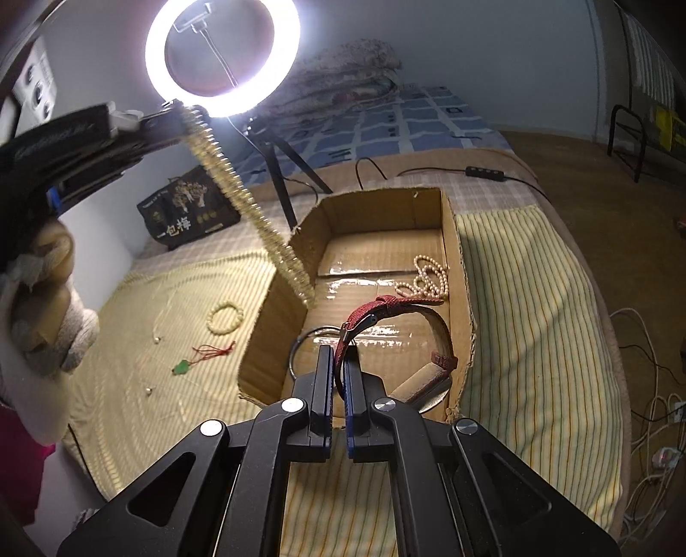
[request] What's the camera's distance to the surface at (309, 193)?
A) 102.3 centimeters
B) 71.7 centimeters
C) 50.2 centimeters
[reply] C)
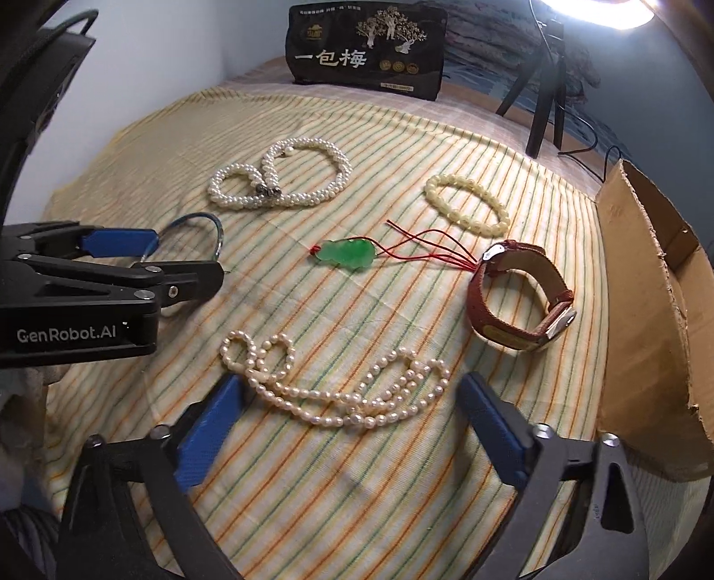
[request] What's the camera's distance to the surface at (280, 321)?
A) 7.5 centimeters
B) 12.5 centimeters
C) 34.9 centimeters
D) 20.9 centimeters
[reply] B)
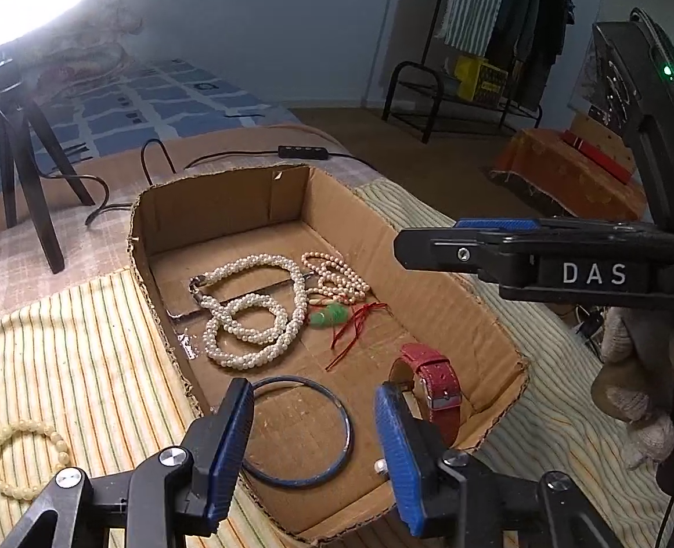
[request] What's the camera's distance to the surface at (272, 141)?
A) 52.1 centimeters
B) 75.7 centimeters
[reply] A)
